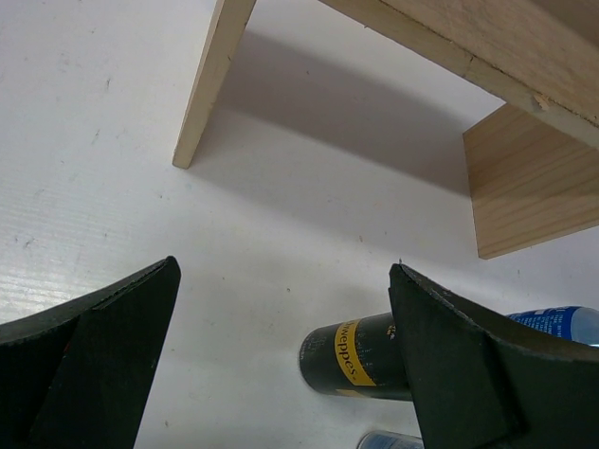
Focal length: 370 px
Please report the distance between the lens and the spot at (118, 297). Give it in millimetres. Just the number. 101
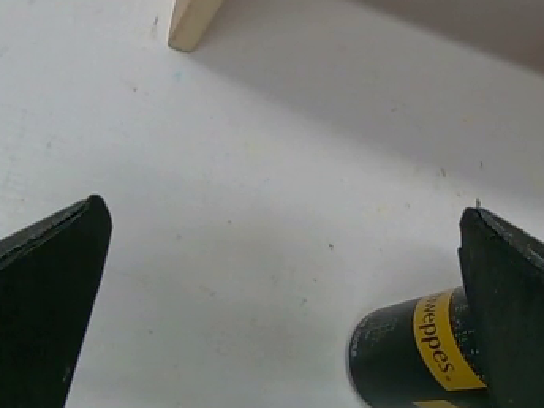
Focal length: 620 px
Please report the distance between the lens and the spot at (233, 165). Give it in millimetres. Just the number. 342
